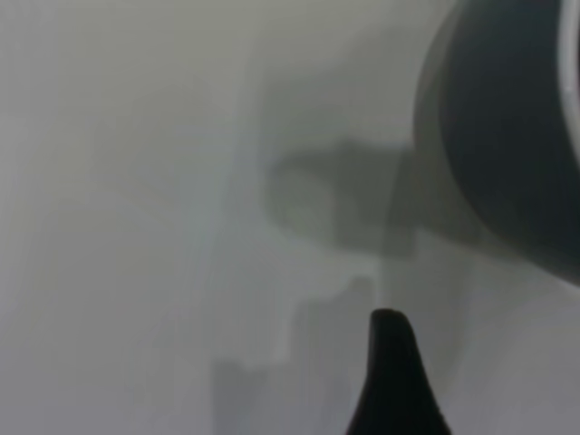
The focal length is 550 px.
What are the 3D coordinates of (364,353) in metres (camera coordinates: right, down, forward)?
(0.013, 0.025, 0.105)

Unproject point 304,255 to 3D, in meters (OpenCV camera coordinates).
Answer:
(0.003, 0.011, 0.190)

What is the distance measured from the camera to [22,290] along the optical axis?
0.688 ft

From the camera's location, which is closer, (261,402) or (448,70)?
(448,70)

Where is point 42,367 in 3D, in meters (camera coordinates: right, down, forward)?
(-0.096, 0.054, 0.212)

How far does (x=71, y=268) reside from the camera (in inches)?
8.09

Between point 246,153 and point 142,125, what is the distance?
38 millimetres

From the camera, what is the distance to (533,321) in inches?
7.11

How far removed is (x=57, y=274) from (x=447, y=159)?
145 mm

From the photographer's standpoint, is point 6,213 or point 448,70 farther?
point 6,213

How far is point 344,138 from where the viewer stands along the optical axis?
184mm

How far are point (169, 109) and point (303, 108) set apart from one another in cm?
4.7

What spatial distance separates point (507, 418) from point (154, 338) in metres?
0.12

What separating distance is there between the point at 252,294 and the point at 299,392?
0.127 ft

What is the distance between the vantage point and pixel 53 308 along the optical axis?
0.684ft

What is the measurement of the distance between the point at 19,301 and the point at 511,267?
0.18m

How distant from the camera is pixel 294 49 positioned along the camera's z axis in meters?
0.18

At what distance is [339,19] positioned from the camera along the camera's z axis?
0.18m

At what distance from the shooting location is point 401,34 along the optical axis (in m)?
0.18

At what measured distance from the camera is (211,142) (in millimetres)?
191
